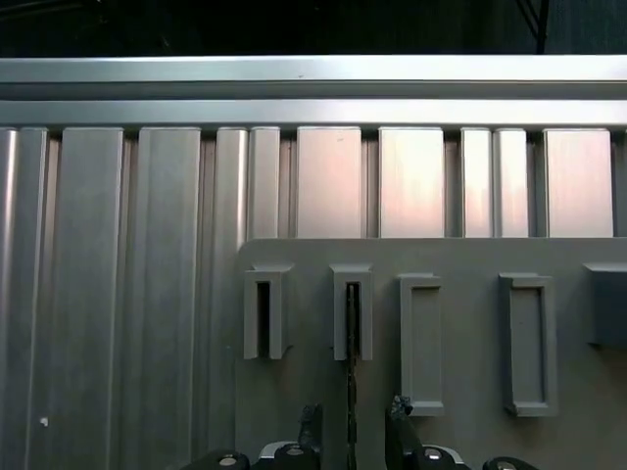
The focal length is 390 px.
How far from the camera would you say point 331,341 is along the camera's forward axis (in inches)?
6.97

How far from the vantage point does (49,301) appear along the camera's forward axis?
0.611 ft

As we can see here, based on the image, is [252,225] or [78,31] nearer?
[252,225]

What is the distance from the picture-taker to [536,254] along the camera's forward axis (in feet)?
0.581

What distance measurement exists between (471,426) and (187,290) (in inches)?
5.74

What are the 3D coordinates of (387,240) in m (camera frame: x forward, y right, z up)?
(0.178, 0.035, 0.000)

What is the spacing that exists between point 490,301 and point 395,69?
0.118 meters

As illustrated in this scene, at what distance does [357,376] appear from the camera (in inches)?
6.96

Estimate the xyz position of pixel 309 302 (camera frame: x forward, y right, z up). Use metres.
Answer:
(0.178, -0.001, -0.028)

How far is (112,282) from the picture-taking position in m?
0.186

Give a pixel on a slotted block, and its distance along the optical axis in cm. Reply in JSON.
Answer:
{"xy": [340, 313], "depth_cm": 16.1}

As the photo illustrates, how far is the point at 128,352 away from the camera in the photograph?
18.4 cm

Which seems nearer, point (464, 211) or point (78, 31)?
point (464, 211)

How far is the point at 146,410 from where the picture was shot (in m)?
0.183

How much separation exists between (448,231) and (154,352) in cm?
15.2

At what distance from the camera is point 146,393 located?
18.4 cm

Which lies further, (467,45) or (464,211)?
(467,45)

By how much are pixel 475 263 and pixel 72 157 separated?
0.199 meters
